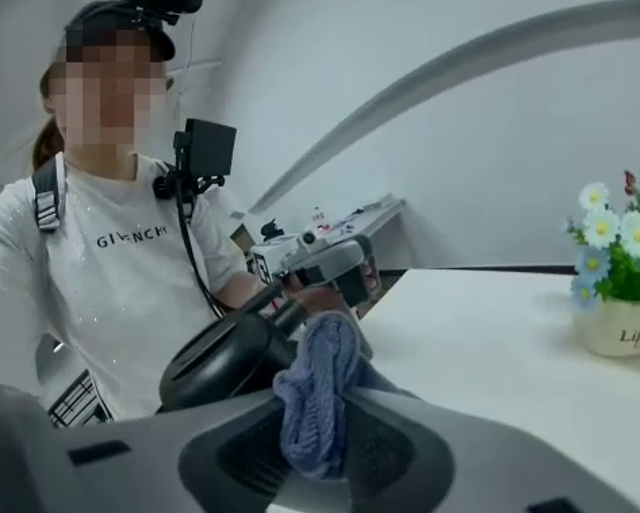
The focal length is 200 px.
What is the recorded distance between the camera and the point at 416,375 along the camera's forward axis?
24.7 cm

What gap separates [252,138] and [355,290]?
107.00 inches

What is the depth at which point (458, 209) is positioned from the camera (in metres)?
1.319

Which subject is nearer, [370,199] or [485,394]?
[485,394]

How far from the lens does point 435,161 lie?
4.196 feet

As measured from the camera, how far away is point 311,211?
8.160ft

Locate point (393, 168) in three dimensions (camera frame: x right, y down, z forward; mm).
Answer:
(566, -696, 1527)

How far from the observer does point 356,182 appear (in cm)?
183.0

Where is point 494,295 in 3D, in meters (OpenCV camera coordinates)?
(0.308, 0.059, 0.293)

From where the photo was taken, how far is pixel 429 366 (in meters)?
0.249

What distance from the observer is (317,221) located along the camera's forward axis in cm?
198.1

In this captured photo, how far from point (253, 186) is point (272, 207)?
419 mm

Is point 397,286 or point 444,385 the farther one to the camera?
point 397,286

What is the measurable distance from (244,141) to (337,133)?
4.784 feet

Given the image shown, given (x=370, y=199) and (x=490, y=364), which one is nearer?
(x=490, y=364)

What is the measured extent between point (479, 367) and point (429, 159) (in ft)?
4.843

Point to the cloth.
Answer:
(318, 402)

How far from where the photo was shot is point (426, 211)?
1.504 m
